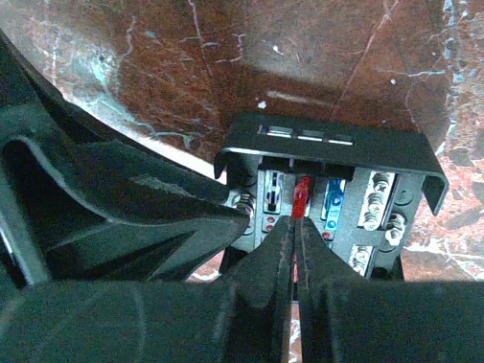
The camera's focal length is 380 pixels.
How far ahead of the fingertips is the red fuse, measured along the gripper's pointing direction, in centimetres? Round it. Say it as you would aloud.

one centimetre

